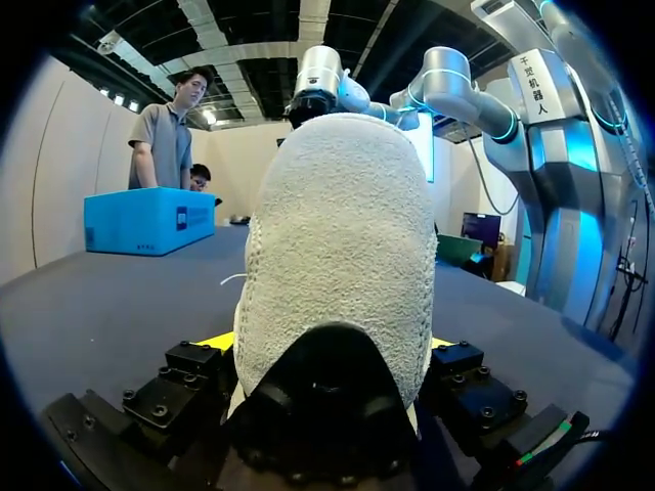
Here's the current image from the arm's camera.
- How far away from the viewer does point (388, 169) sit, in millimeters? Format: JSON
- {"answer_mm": 62}
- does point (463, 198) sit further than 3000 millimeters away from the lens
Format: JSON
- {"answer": false}
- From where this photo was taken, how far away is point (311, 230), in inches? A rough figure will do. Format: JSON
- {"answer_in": 2}
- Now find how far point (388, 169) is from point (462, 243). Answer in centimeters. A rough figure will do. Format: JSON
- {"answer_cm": 108}
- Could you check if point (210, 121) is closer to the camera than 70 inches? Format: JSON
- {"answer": false}
